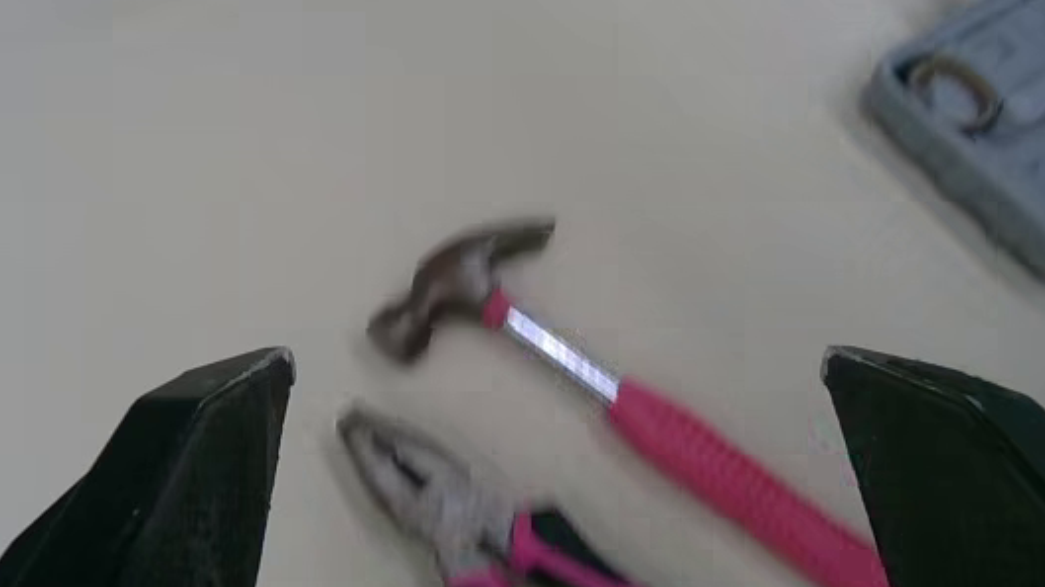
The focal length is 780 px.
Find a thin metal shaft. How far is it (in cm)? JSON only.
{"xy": [556, 350], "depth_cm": 26.0}
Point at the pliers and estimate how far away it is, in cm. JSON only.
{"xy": [484, 538], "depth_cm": 23.1}
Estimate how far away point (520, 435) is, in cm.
25.4
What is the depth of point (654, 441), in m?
0.245
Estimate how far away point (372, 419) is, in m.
0.244
